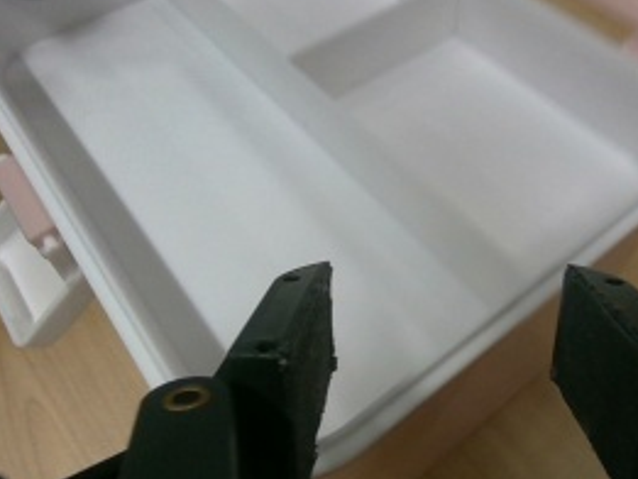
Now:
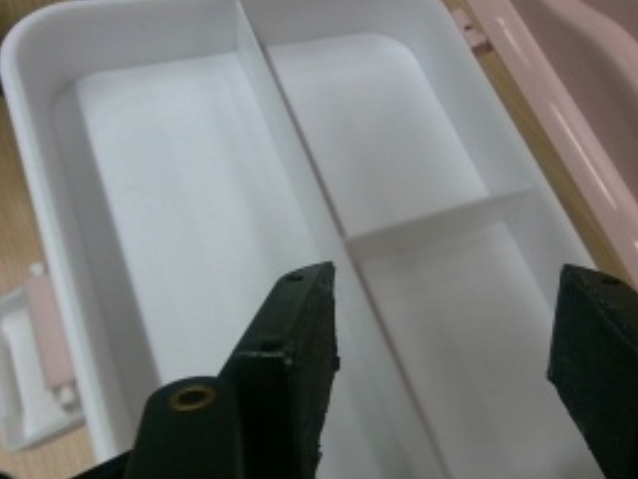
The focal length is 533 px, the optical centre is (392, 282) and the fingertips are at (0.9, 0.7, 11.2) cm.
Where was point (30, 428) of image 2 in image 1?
[36, 318]
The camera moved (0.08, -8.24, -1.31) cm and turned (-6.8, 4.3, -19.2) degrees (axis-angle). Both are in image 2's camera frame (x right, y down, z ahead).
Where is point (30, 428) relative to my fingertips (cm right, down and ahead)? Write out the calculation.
Same point in image 1: (36, 318)
Lens distortion: small
With the camera's turn undone = (36, 318) rotated by (6.8, -4.3, 19.2) degrees = (-10, 122)
Shift in y = 122 - 428 = -306 px
Pixels from centre = 122 - 282 = -160 px
Depth = (focal length * move down - pixels from centre * move ahead) / shift = (533 * (-8.24) - (-160) * (-1.31)) / (-306) = (-4391.92 - 209.6) / (-306) = -4601.52 / (-306) = 15.0 cm
Right of the camera = (x - centre x) * depth / focal length = (30 - 392) * 15.0 / 533 = -10.2 cm
Down from the camera = (y - centre y) * depth / focal length = (428 - 282) * 15.0 / 533 = 4.1 cm
From the fingertips = (right, down, depth) - fingertips = (-10.2, 4.1, 15.0) - (0.9, 0.7, 11.2) = (-11.1, 3.4, 3.8) cm
Is that point where the fingertips would close? no
